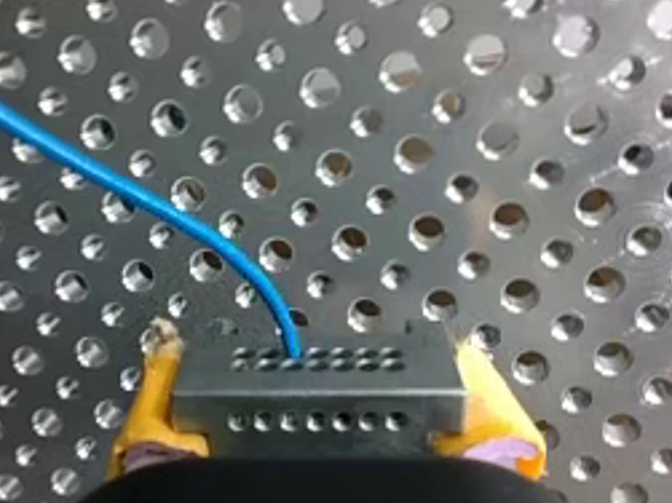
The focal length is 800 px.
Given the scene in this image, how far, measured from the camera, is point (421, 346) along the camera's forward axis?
0.12m

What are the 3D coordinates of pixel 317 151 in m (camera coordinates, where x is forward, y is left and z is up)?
(0.203, 0.005, 0.025)

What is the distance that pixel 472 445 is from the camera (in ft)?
0.36

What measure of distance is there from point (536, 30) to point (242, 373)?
0.12 meters

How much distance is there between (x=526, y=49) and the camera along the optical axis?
19.0cm

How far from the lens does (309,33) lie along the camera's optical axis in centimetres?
19.5

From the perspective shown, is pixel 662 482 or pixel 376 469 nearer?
pixel 376 469

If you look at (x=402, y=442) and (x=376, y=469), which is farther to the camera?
(x=402, y=442)

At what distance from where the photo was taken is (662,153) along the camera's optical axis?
0.19 metres

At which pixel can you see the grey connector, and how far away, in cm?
(317,394), 10.8 cm

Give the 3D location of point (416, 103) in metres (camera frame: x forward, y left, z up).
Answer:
(0.196, -0.019, 0.036)

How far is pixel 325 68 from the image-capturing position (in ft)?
0.65

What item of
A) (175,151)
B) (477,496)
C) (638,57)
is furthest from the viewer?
(175,151)

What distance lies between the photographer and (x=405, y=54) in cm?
19.4

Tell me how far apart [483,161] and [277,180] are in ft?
0.17

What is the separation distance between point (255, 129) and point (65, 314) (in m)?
0.08

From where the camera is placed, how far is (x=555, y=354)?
0.687 feet

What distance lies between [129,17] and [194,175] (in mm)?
42
